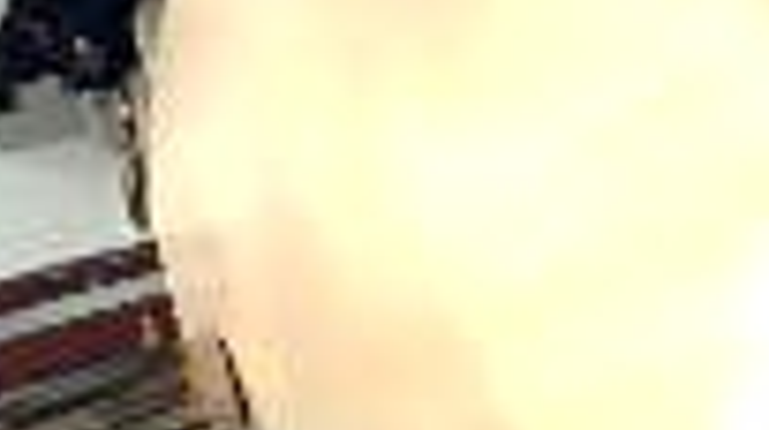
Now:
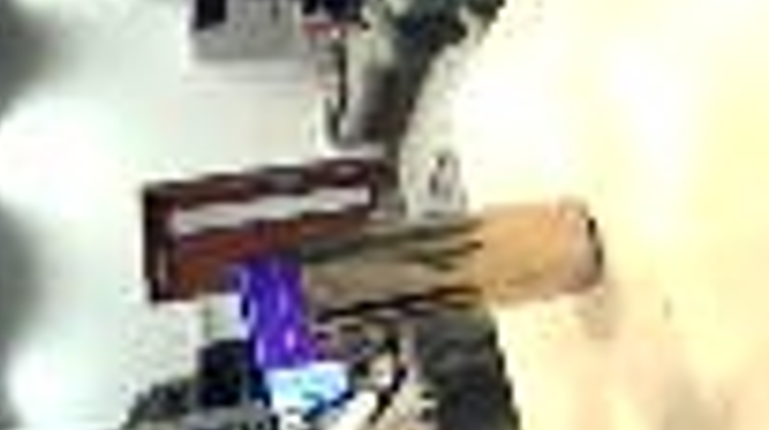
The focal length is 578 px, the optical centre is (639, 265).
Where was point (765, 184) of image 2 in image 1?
[314, 350]
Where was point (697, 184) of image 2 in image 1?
[278, 337]
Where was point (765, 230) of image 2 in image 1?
[331, 406]
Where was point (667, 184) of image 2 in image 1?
[262, 333]
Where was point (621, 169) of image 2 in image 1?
[237, 307]
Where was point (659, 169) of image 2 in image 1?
[254, 313]
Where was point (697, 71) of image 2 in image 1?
[248, 194]
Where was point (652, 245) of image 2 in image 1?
[274, 401]
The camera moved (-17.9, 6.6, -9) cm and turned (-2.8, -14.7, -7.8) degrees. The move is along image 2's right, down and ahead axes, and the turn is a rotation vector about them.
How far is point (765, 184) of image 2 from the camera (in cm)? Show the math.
In image 1: (314, 350)
Lens distortion: too large to triangulate
Estimated depth ≈ 38.9 cm
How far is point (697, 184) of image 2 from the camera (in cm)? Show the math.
In image 1: (278, 337)
Lens distortion: too large to triangulate
Estimated depth ≈ 44.9 cm
